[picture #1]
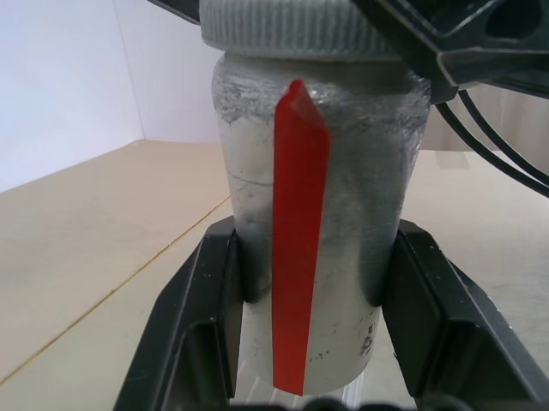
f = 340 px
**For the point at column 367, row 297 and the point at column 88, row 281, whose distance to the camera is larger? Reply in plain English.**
the point at column 88, row 281

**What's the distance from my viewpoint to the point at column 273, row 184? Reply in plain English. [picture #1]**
I'd estimate 0.064 meters.

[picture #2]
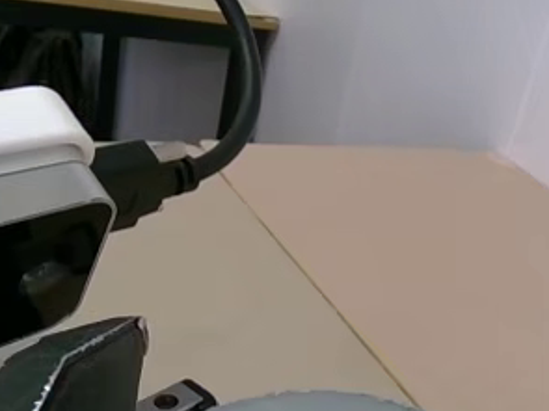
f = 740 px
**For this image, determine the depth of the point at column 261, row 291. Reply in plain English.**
0.489 meters from the camera.

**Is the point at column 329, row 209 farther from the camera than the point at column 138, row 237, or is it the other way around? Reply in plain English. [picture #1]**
the point at column 138, row 237

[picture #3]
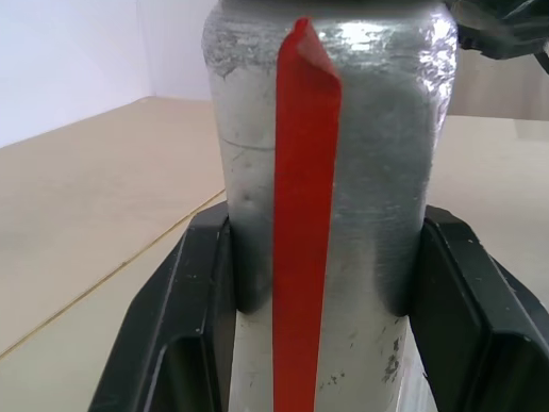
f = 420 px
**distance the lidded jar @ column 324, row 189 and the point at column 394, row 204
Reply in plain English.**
0.012 meters or so.

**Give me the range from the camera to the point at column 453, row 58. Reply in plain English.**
0.066 meters or so.

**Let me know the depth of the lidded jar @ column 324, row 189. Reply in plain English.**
Close to 0.067 meters.

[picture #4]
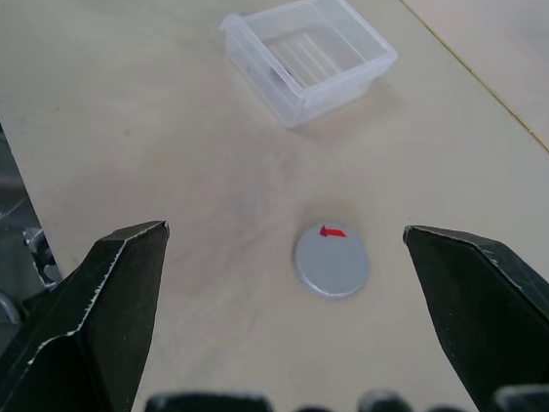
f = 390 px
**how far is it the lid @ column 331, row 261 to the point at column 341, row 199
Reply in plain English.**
~0.052 meters

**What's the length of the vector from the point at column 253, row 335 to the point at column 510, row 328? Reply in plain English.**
They're about 0.175 meters apart.

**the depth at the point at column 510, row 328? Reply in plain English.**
Approximately 0.067 meters.

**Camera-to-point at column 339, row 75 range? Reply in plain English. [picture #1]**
Around 0.056 meters.

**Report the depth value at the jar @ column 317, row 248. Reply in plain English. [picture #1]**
It's roughly 0.068 meters from the lens.

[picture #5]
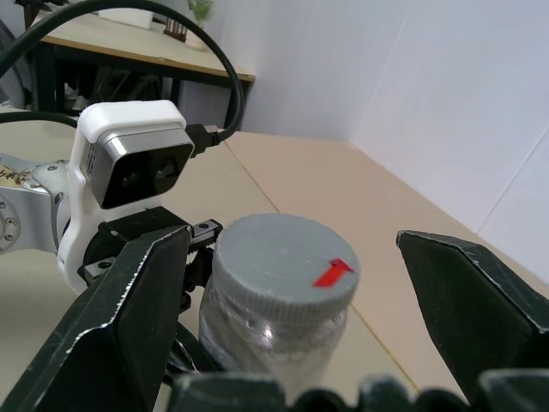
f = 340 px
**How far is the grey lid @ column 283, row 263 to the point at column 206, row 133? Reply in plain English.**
Roughly 0.120 meters.

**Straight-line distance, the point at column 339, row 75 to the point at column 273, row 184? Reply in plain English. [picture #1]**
~0.022 meters

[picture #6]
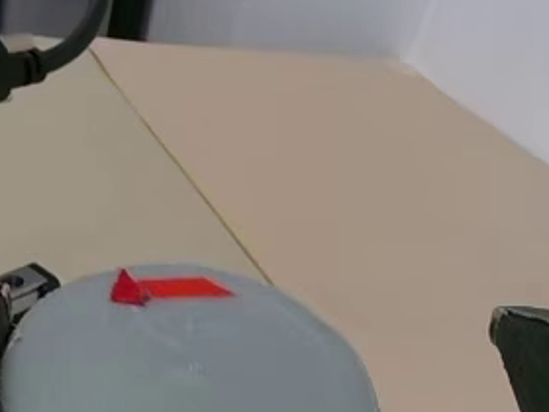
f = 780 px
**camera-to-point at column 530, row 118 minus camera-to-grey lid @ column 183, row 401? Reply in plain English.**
Close to 0.720 meters.

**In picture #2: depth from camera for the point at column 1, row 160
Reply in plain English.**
Roughly 0.127 meters.

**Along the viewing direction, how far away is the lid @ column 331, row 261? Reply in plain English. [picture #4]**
I'd estimate 0.253 meters.

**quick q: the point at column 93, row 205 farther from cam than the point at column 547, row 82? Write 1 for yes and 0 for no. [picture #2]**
0

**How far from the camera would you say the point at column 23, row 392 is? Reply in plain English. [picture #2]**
0.070 meters from the camera.

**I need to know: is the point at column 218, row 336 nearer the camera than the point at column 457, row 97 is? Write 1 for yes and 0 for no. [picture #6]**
1

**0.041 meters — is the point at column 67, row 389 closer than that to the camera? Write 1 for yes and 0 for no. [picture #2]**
0

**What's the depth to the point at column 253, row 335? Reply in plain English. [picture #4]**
Looks like 0.225 meters.

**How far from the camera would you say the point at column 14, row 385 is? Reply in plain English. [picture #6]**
The camera is 0.083 meters from the point at column 14, row 385.

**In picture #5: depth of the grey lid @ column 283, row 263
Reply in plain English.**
0.092 meters, roughly.

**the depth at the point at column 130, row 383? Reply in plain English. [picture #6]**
Its depth is about 0.085 meters.

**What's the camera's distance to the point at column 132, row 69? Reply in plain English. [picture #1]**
About 0.788 meters.

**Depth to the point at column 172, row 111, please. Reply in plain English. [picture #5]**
Close to 0.155 meters.

